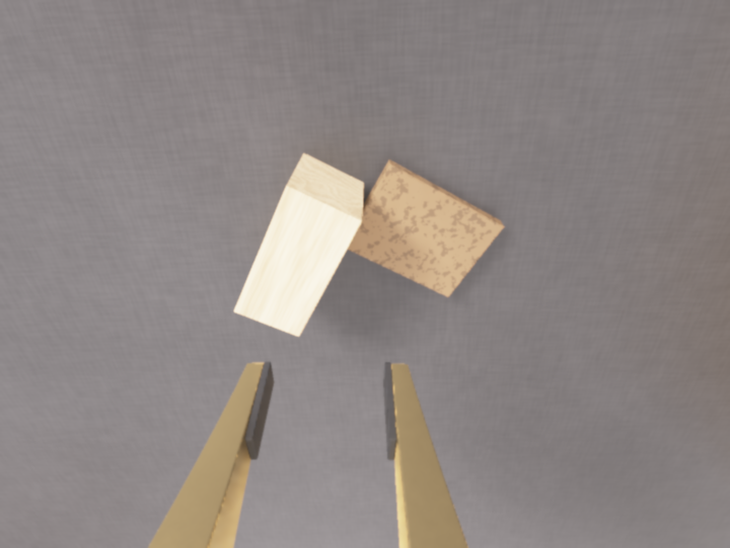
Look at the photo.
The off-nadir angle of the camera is 32°.
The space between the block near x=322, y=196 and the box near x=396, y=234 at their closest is 0.4cm.
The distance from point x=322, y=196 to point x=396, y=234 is 5.5cm.
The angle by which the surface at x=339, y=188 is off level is 90°.
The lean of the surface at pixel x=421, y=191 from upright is 89°.
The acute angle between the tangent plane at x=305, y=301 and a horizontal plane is 0°.
